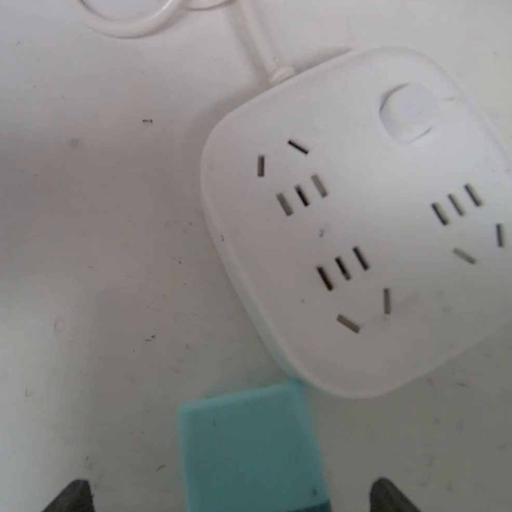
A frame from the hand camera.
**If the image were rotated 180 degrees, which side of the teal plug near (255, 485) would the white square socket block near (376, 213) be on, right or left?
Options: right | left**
left

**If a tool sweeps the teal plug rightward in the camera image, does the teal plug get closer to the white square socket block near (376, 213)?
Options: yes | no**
yes

